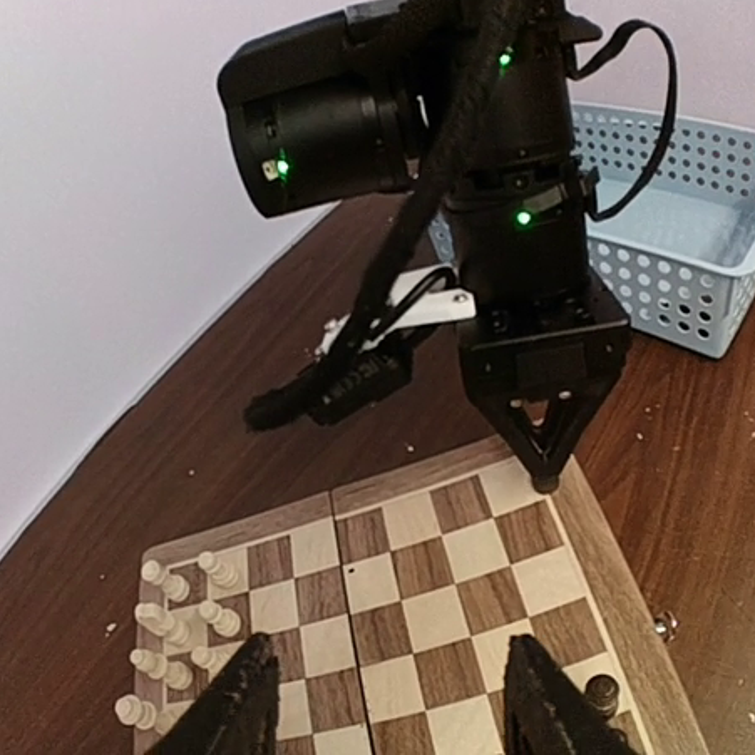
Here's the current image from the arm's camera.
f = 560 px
tool tip to the board at [392, 583]: 20 cm
